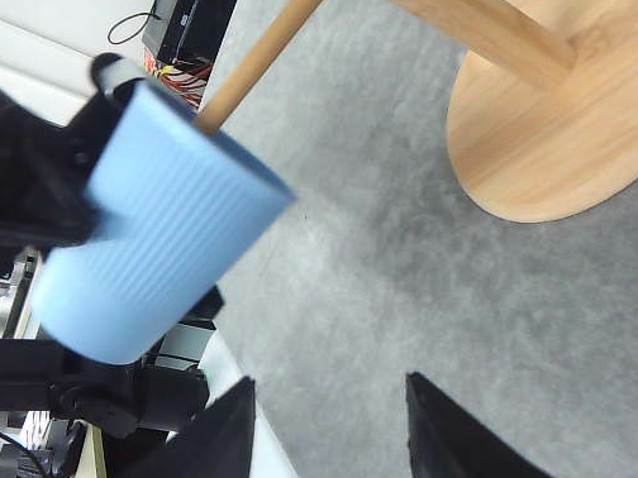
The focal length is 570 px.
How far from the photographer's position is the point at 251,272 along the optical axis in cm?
56.4

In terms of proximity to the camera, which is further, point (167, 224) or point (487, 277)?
point (487, 277)

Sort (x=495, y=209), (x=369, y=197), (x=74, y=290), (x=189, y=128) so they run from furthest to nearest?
(x=369, y=197), (x=495, y=209), (x=74, y=290), (x=189, y=128)

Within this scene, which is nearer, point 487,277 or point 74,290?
point 74,290

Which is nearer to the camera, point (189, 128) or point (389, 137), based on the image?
point (189, 128)

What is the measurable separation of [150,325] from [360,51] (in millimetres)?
319

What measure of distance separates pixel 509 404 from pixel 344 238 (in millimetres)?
197

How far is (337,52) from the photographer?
53.7cm

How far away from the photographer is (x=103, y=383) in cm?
53.0

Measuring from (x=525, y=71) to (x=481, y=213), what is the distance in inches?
3.14

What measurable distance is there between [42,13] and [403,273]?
7.047ft

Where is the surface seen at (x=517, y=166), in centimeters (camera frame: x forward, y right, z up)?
(28.8, 9.9, 3.6)

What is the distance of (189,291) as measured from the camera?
269 millimetres

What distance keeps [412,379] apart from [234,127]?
0.648 m

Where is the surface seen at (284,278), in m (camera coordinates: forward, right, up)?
(0.500, -0.031, -0.035)

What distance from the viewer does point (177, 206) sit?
0.237m

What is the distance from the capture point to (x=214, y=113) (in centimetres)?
23.1

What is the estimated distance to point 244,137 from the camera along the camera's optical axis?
691mm

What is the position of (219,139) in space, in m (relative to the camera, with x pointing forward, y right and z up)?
(0.250, -0.043, 0.043)

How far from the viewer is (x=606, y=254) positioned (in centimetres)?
24.5

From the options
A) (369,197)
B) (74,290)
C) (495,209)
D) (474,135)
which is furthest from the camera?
(369,197)

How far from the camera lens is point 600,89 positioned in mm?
256

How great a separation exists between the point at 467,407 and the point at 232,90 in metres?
0.189
